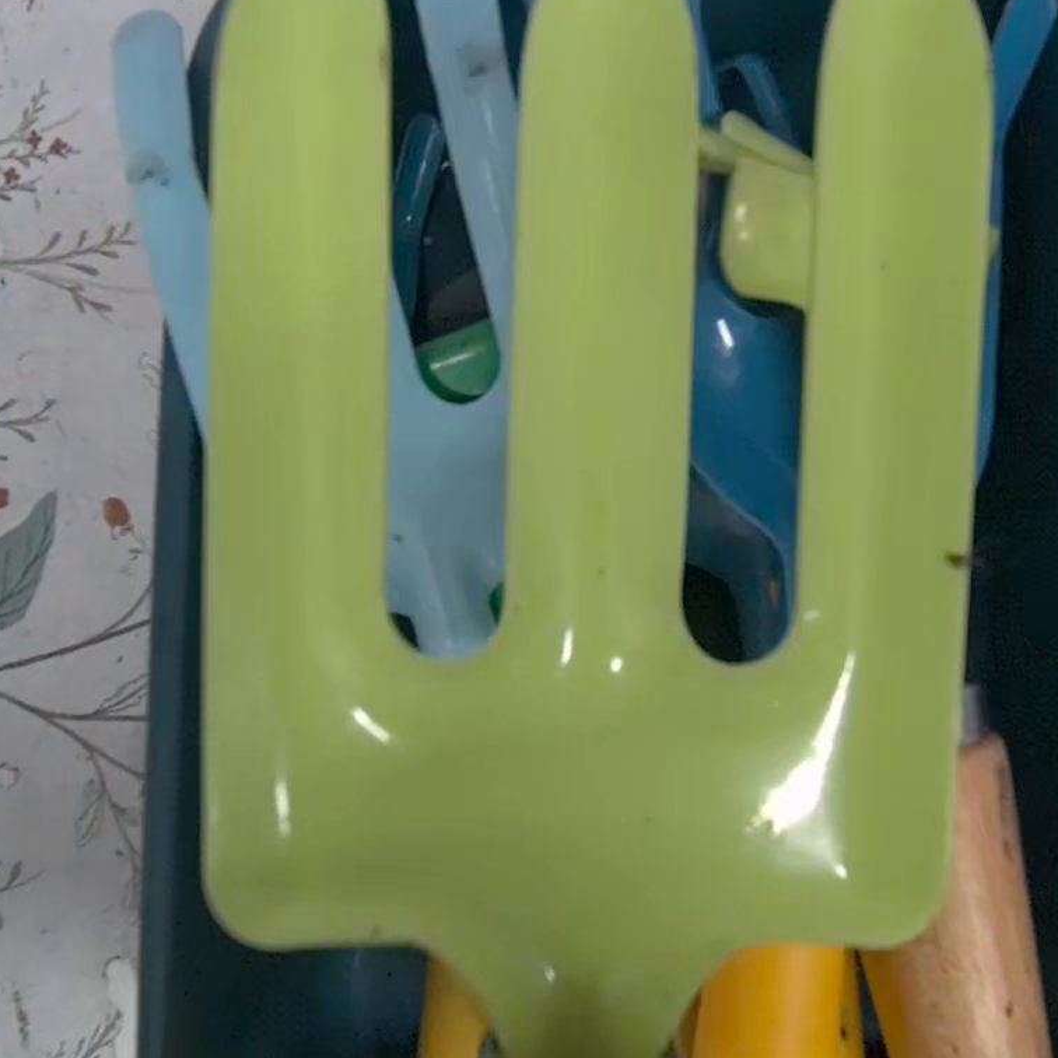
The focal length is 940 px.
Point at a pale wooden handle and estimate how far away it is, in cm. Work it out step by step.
Position in the image: (960, 983)
Opposite edges: (883, 1031), (1042, 1008)
Size in pixels = sqrt((1042 - 883)**2 + (1031 - 1008)**2) = 161 px
Real size ~ 2.5 cm
Distance = focal length * real size / size in pixels = 940 * 2.5 / 161 = 14.6 cm
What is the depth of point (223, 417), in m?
0.08
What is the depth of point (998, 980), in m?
0.15
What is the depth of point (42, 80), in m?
0.23
